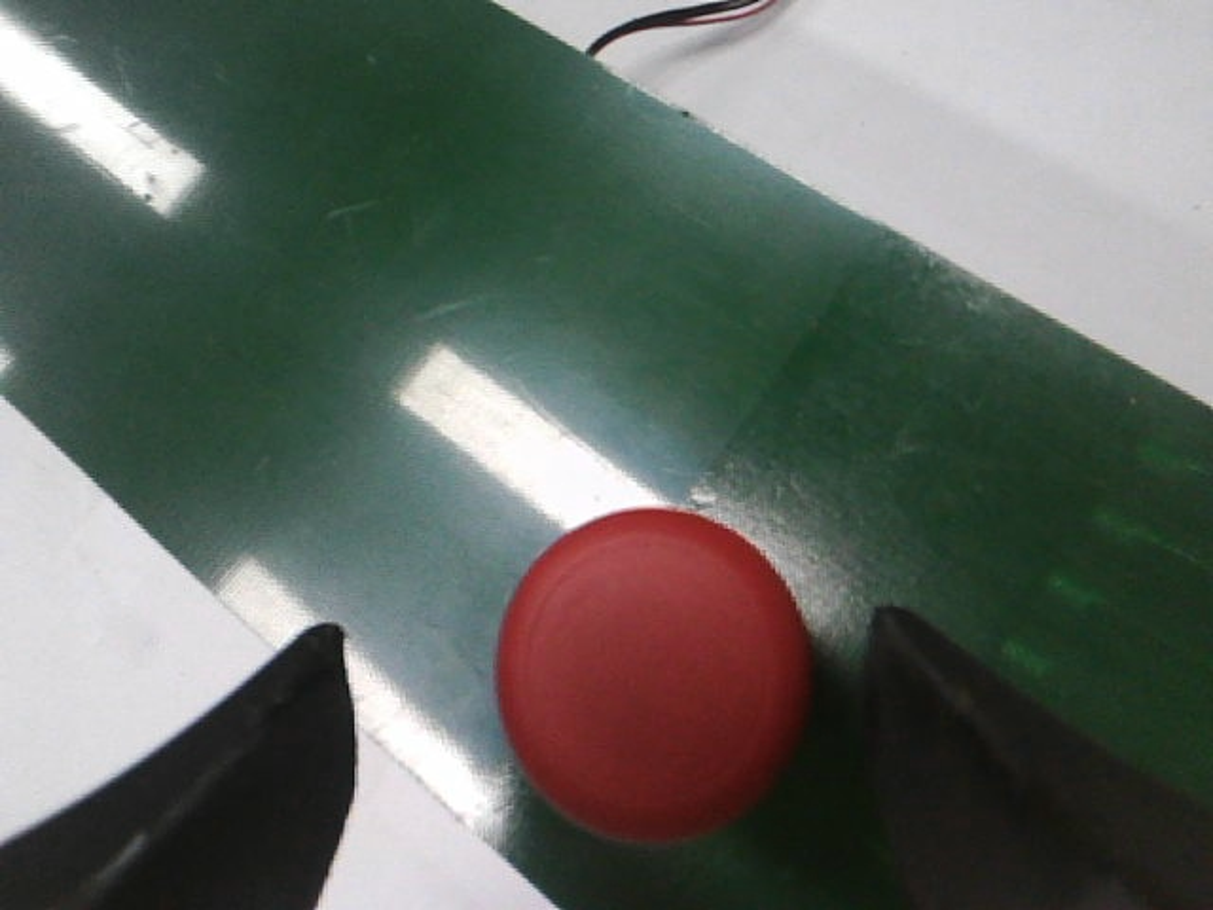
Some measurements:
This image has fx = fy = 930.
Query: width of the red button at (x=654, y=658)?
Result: About 4.3 cm across.
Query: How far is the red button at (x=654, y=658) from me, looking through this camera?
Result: The depth is 12.6 cm.
